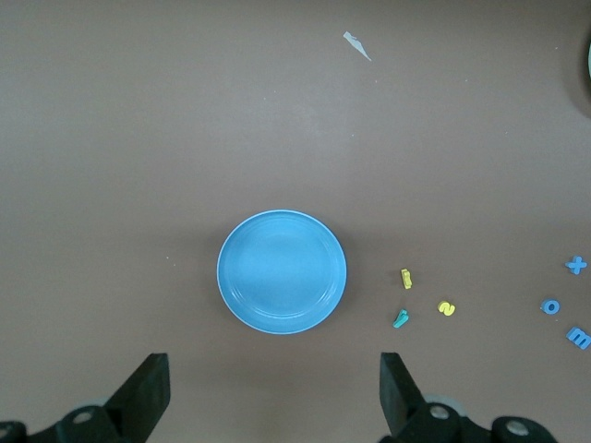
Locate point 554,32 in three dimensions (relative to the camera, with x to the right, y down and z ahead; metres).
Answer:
(0.376, -0.283, 0.522)

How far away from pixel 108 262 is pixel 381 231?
0.44 metres

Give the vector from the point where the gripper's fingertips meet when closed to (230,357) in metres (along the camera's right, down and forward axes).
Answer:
(-0.103, 0.159, 0.432)

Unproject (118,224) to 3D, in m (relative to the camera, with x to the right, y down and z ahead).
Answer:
(-0.283, -0.001, 0.560)

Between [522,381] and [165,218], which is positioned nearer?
[165,218]

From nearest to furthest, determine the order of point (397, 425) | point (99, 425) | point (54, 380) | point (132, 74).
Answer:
point (99, 425) → point (397, 425) → point (132, 74) → point (54, 380)

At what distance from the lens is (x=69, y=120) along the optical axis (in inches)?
21.05

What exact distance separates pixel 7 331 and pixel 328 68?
66.5cm

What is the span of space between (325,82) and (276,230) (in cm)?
23.4

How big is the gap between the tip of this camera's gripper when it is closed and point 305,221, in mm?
390

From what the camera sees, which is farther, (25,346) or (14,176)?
(25,346)

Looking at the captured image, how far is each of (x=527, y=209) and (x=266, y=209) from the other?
16.26 inches

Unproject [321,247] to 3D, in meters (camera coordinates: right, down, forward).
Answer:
(0.037, 0.035, 0.561)

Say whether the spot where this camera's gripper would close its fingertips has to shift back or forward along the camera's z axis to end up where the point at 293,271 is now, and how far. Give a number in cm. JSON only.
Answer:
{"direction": "forward", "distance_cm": 40.5}

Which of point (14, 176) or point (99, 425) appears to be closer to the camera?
point (99, 425)

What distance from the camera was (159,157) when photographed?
0.55m

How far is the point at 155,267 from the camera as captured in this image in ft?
1.87

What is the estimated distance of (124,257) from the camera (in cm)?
56.8

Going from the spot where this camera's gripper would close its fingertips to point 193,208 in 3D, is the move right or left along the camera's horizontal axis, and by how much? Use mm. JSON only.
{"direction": "left", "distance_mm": 153}

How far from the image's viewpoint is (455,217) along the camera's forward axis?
563 millimetres

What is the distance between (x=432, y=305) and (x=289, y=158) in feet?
1.09

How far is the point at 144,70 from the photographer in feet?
1.72

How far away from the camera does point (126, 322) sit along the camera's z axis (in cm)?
58.5

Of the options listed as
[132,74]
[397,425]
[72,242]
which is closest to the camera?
[397,425]

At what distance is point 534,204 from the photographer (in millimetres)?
561

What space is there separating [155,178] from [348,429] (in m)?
0.53

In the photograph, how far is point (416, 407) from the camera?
113 millimetres
